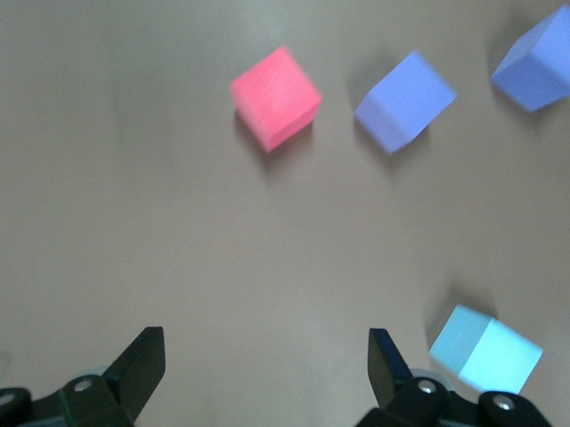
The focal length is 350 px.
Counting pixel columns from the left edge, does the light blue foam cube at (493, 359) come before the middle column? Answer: no
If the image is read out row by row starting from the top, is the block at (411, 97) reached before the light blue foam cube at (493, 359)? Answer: yes
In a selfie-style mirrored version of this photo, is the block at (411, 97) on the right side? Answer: no
